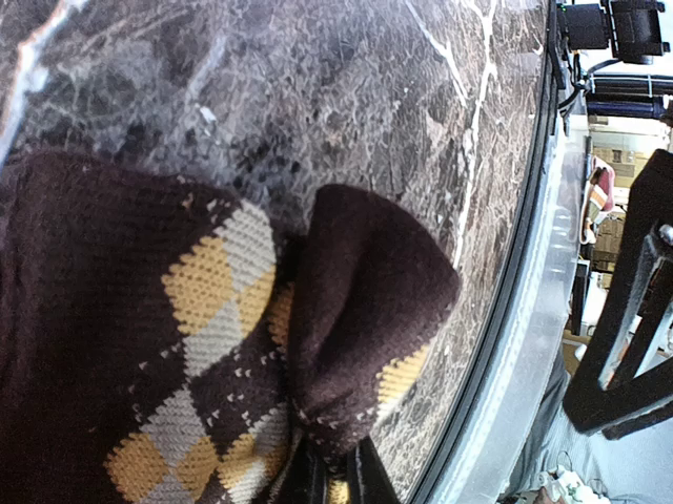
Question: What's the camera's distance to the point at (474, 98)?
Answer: 161 mm

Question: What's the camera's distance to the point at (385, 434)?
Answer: 143 mm

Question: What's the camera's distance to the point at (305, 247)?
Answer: 73 mm

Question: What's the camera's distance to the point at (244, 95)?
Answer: 74 mm

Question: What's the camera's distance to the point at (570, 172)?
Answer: 417 mm

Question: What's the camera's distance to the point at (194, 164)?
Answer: 69 mm

